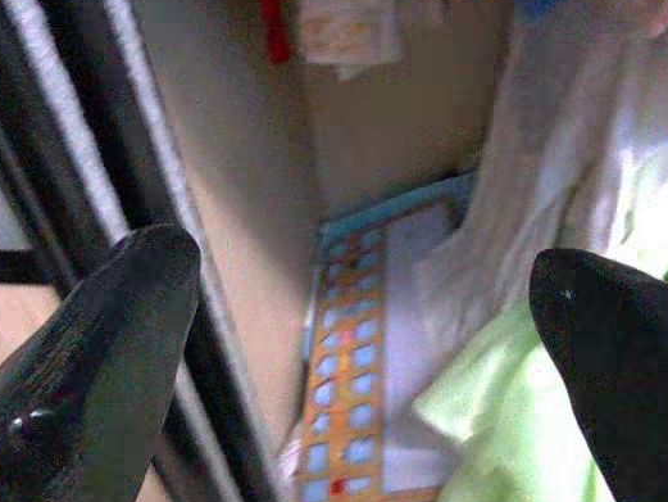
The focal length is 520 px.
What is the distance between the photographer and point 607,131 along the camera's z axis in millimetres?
296

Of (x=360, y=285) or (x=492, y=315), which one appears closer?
(x=492, y=315)

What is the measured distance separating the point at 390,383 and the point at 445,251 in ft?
0.583

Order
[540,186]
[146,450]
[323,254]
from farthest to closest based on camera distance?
[323,254] → [540,186] → [146,450]

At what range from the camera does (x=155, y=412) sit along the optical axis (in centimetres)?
8.2

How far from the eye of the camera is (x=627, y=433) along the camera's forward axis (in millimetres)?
74

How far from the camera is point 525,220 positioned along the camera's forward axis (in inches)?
15.49

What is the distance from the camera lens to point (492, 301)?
486 mm

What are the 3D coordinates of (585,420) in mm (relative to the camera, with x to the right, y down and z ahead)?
(41, 28, 87)

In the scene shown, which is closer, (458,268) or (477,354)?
(477,354)

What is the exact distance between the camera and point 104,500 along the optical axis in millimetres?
67

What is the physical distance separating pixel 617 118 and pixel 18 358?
31.1cm

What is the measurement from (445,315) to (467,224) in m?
0.113

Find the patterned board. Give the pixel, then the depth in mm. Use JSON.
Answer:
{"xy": [362, 356], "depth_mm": 622}

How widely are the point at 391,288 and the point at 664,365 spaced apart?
0.605 meters

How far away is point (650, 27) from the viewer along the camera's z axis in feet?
0.688

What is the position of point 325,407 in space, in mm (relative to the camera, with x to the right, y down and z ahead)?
(-10, 178, 605)

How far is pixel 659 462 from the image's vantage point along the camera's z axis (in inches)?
2.63
